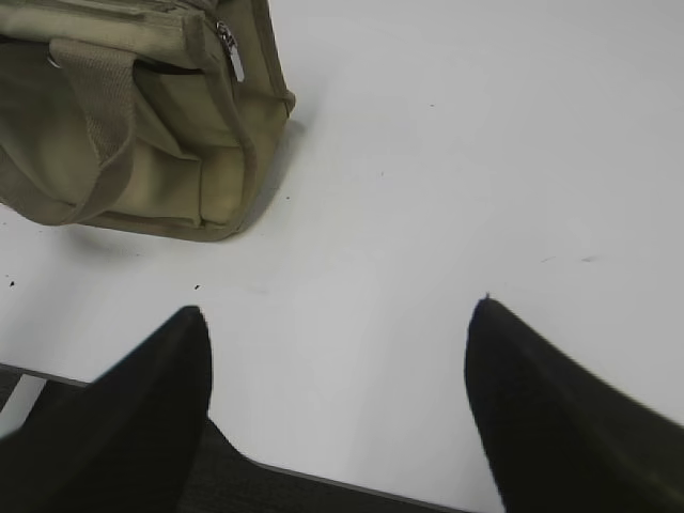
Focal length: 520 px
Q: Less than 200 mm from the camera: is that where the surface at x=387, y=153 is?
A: no
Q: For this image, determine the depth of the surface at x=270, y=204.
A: The photo places the surface at x=270, y=204 at a depth of 412 mm.
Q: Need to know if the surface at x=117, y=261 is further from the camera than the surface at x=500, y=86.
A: no
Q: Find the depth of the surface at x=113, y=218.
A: In camera coordinates, the surface at x=113, y=218 has a depth of 397 mm.
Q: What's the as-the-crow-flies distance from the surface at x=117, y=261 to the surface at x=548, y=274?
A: Between the surface at x=117, y=261 and the surface at x=548, y=274, the distance is 313 mm.
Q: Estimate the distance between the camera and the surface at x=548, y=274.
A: The distance between the lens and the surface at x=548, y=274 is 367 mm.
